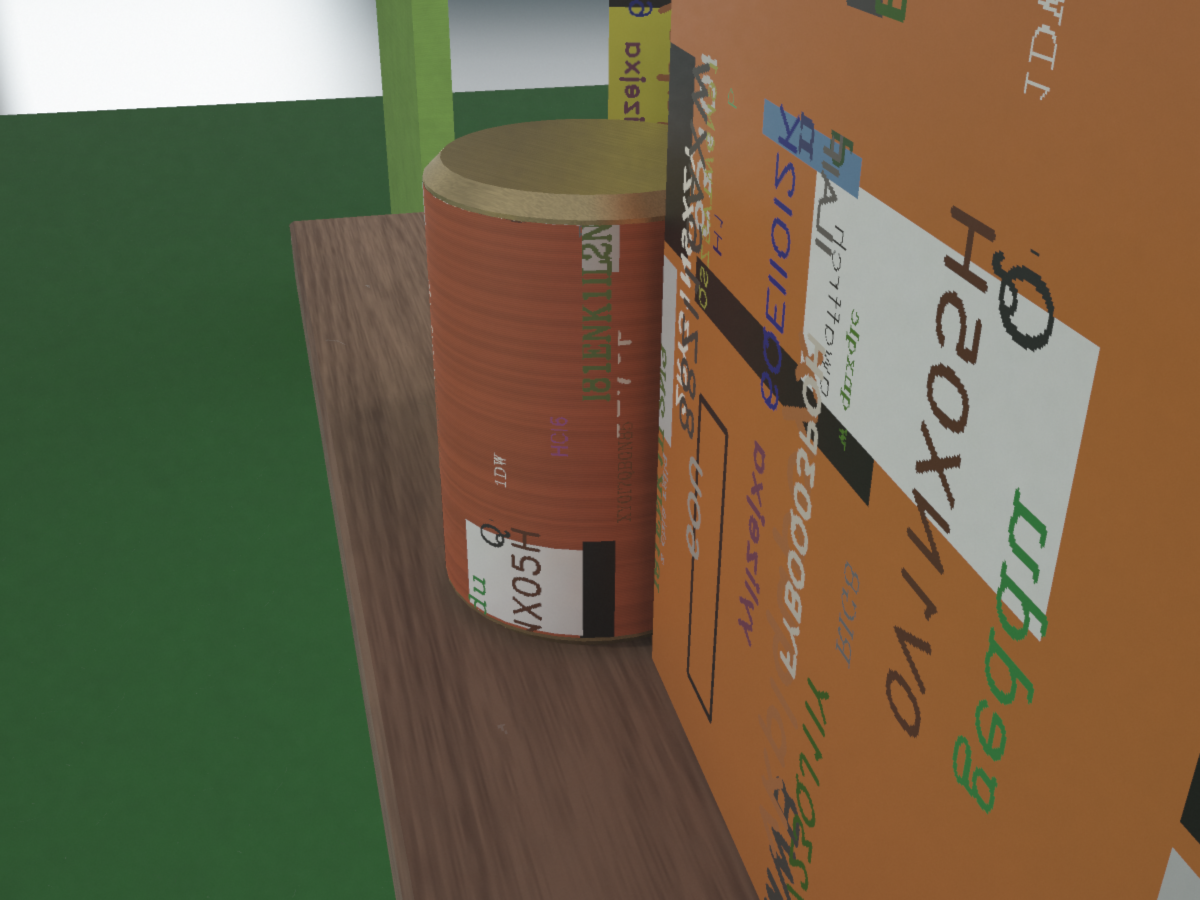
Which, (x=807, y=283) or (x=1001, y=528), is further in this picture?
(x=807, y=283)

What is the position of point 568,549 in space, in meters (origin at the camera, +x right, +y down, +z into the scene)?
(-0.007, 0.023, 0.286)

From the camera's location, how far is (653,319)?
0.263 m

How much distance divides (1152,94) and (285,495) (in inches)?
76.08

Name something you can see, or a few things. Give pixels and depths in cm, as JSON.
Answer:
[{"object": "can", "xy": [550, 371], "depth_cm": 26.6}]

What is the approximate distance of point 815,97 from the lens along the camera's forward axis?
0.170 m

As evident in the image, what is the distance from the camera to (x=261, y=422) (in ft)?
7.163

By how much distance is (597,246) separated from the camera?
0.253 meters

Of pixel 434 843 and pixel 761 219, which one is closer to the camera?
pixel 761 219

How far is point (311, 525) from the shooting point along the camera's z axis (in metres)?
1.879

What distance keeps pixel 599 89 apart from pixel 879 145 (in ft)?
15.287

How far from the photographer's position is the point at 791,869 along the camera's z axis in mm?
213

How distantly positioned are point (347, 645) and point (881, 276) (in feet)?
5.011

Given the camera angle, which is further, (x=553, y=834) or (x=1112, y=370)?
(x=553, y=834)

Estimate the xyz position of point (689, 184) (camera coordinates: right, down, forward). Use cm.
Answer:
(1.6, -4.8, 23.0)

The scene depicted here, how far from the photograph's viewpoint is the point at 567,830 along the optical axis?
249 mm

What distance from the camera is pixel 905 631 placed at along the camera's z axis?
15.9 cm

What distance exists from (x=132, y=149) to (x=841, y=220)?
403.5 centimetres
